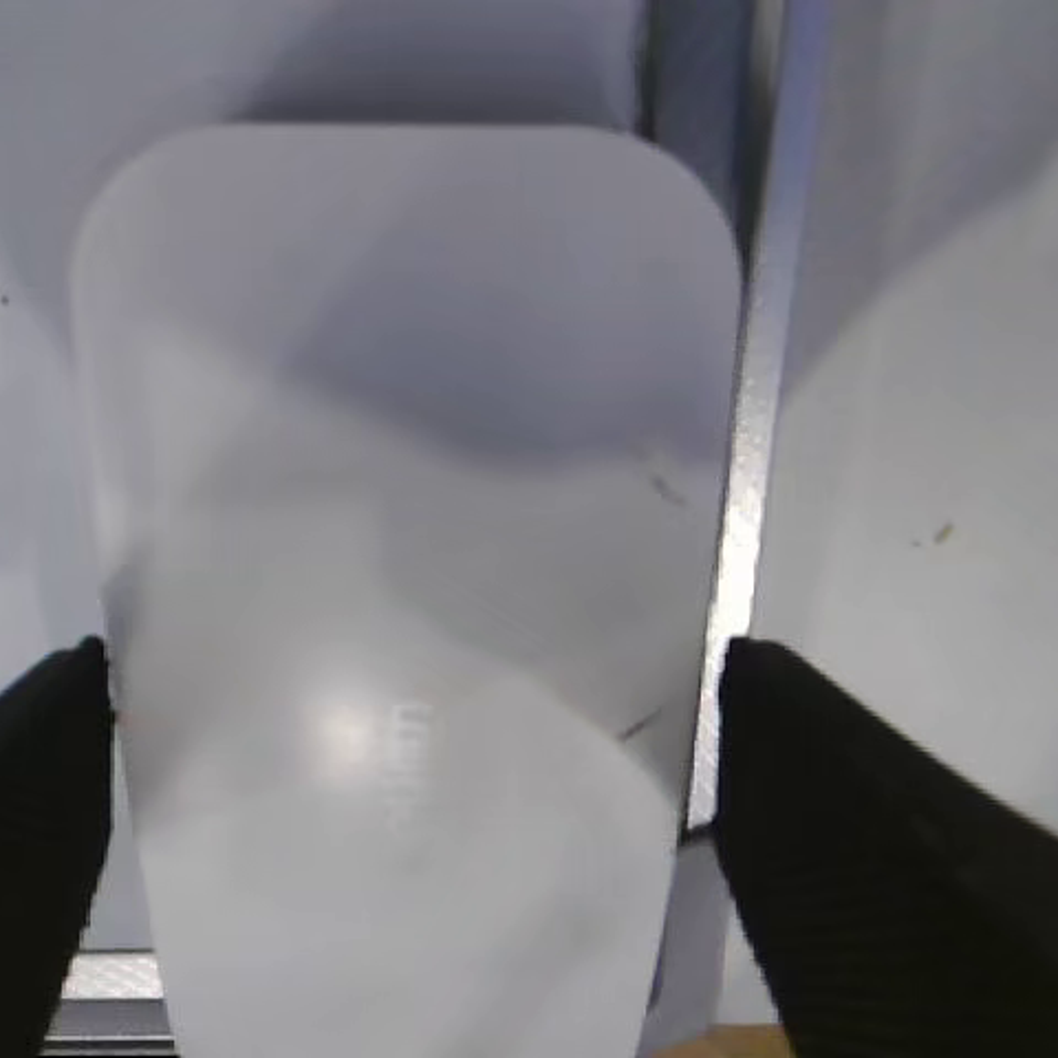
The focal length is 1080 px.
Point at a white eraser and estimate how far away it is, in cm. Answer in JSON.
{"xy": [395, 554], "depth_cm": 10.7}
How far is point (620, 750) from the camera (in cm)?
11.6
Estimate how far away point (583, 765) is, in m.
0.117
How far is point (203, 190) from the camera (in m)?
0.098
